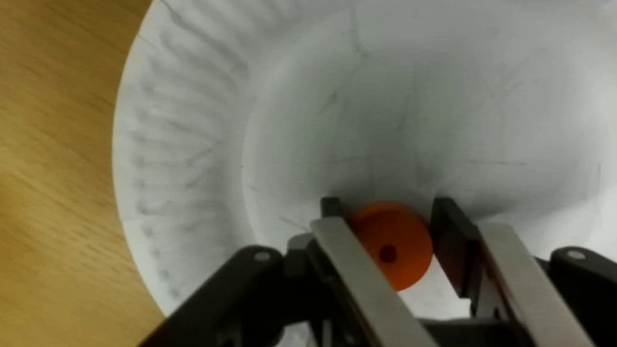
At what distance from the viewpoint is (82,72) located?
16.9 cm

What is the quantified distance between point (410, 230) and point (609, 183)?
0.261 feet

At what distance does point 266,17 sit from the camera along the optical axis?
0.504 feet

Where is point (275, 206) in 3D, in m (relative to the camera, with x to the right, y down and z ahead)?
(-0.013, 0.014, 0.176)

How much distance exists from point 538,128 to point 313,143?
85 mm

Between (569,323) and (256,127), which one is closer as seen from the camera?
(569,323)

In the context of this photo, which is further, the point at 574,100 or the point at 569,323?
the point at 574,100

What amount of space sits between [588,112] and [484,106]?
38 millimetres

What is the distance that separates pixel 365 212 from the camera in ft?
0.537

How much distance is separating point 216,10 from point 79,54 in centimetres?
6.0

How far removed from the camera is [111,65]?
0.167 meters

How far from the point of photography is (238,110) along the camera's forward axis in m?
0.164

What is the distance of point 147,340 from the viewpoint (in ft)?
0.278

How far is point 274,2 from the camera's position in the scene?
152mm

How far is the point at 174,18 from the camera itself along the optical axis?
15.2cm

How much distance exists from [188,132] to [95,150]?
0.044 meters

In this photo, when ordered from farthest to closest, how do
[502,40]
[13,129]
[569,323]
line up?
[13,129], [502,40], [569,323]

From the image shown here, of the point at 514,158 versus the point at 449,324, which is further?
the point at 514,158

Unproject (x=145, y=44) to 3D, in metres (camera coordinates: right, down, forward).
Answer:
(-0.059, -0.047, 0.155)

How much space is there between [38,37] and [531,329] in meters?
0.190

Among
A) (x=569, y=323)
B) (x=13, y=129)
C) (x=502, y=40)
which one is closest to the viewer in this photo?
(x=569, y=323)

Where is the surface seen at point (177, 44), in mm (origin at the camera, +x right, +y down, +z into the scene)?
(-48, -47, 156)

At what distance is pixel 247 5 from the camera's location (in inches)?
5.99
